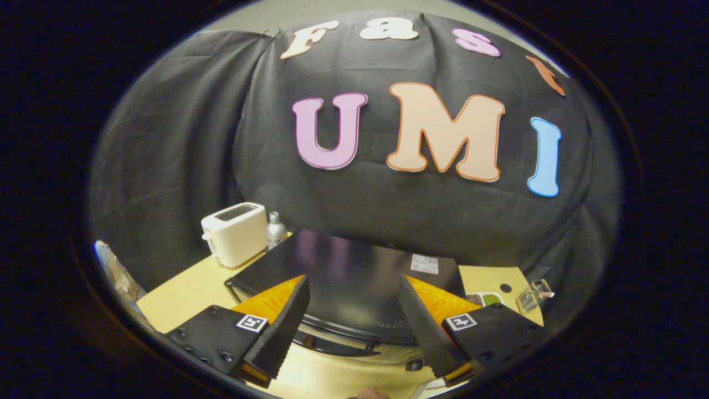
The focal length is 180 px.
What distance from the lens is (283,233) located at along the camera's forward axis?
482mm

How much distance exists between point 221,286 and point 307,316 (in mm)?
373

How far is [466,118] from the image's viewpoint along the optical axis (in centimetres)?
41.7

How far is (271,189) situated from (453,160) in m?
0.736

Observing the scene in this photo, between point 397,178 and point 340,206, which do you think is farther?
point 340,206

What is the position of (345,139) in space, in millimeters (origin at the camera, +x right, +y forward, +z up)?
(-45, 578, 262)

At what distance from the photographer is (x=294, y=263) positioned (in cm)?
26.3

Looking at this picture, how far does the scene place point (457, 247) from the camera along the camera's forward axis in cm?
56.6

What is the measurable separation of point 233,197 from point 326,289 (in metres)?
0.789

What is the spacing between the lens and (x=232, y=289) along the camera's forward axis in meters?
0.186

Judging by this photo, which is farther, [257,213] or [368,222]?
[368,222]

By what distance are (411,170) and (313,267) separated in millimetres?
430

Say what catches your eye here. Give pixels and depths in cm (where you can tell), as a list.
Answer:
- toaster oven (354,277): 25.0 cm
- small silver bottle (276,230): 47.2 cm
- white toaster (236,233): 42.7 cm
- pale wooden table (188,287)
- small pale label (425,264): 28.9 cm
- small dish (484,300): 35.9 cm

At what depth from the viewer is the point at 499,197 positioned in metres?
0.462

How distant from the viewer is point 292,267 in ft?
0.826

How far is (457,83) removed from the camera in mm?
385

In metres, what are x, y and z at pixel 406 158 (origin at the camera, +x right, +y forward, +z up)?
(0.144, 0.525, 0.170)

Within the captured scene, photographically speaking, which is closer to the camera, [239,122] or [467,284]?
[467,284]
